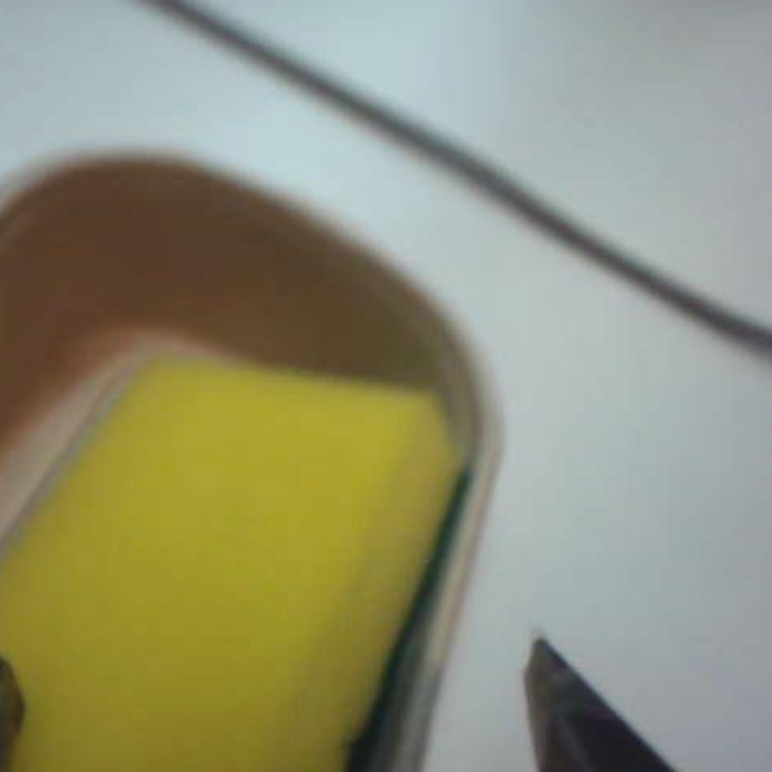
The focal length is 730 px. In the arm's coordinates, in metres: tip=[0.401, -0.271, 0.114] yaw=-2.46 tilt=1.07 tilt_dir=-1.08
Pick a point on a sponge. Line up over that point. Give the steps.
Sponge: pixel (214, 565)
Spot straight below the gripper: (244, 694)
Offset right in the picture ~ -0.006 m
Offset up in the picture ~ 0.019 m
Picture right, in the arm's axes = (cos(yaw), sin(yaw)) = (cos(-2.46), sin(-2.46)) = (-0.777, -0.630)
Picture up, in the arm's axes = (-sin(yaw), cos(yaw)) = (0.630, -0.777)
Move = offset right * picture right + offset up * picture up = -0.006 * (-0.777, -0.630) + 0.019 * (0.630, -0.777) = (0.017, -0.011) m
Target = tip + move = (0.401, -0.271) + (0.017, -0.011) = (0.418, -0.282) m
Length of the move = sqrt(0.017**2 + (-0.011)**2) = 0.02025 m
Lined up before the move (within 0.02 m)? 0.02025 >= 0.02, so no
